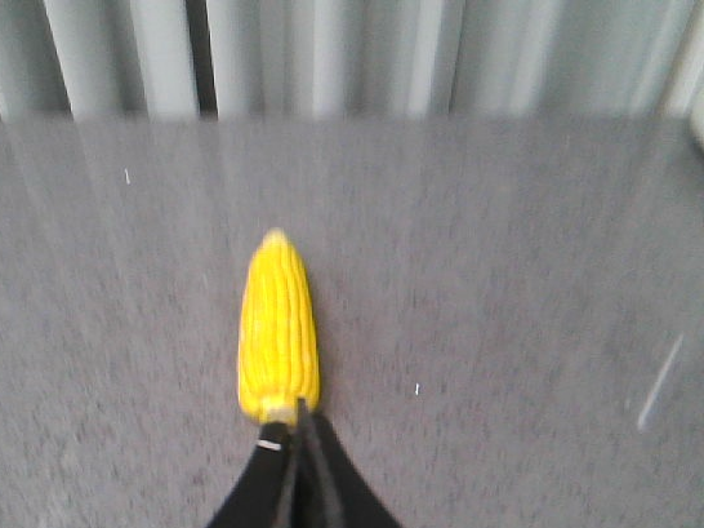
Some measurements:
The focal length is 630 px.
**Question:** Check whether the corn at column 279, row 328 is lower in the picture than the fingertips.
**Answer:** No.

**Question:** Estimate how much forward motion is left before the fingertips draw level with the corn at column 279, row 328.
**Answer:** Approx. 0.271 meters.

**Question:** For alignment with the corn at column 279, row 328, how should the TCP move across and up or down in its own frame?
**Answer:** You'd move 0.010 meters to the left and 0.090 meters down.

